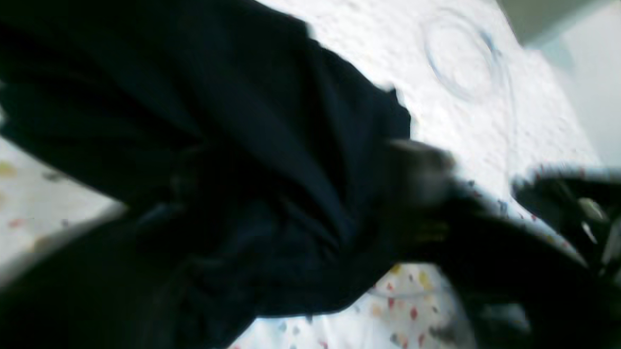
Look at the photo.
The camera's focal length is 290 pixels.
please estimate depth for the surface at 17,261

Looks like 17.7 centimetres.

Give me the direct distance from the surface at 17,261 to the surface at 472,76.

Roughly 50.3 centimetres.

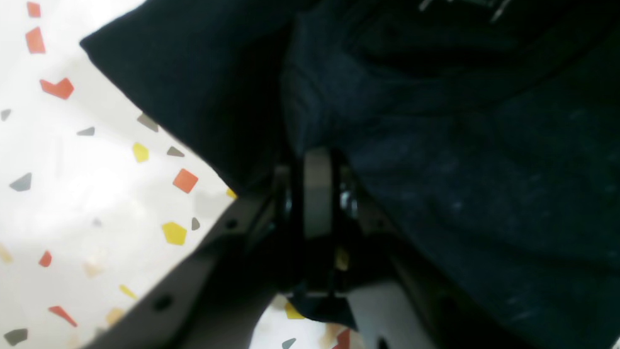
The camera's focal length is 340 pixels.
please estimate depth for the surface at 295,57

Looks like 13.6 centimetres.

Give me the direct distance from the surface at 362,149 to the surface at 295,57.

Roughly 4.7 centimetres.

